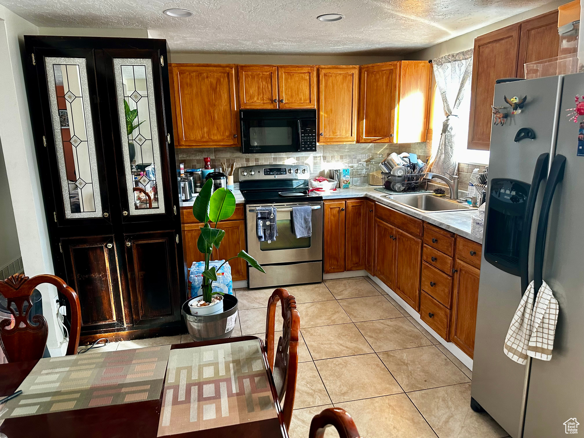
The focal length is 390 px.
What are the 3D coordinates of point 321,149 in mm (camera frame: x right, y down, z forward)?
(340, -790, 4496)

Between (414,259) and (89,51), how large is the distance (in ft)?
9.11

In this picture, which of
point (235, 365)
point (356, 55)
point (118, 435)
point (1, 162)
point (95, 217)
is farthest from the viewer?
point (356, 55)

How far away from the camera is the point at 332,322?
3.25m

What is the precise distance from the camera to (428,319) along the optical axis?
300cm

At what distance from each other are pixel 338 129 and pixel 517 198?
8.54 ft

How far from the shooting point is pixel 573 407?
1.54 metres

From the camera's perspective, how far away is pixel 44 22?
2.73 meters

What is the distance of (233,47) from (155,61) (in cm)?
127

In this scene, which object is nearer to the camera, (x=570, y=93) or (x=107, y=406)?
(x=107, y=406)

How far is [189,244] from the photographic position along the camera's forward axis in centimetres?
372

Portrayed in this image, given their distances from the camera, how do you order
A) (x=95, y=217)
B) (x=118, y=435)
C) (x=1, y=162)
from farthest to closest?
(x=1, y=162), (x=95, y=217), (x=118, y=435)

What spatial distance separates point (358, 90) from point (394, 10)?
152 centimetres

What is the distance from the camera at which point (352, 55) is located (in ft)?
14.1

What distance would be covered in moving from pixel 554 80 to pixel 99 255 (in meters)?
2.89

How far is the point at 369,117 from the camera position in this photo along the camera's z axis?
13.6ft

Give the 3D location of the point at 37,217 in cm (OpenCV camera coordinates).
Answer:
(-168, -1, 261)

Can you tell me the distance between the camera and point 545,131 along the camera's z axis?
1.62 meters

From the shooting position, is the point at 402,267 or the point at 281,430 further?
the point at 402,267

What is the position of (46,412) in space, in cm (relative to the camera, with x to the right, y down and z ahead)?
(-72, 56, 115)

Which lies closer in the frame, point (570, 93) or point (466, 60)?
point (570, 93)

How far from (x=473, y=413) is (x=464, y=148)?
7.58 ft

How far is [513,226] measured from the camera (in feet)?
5.92
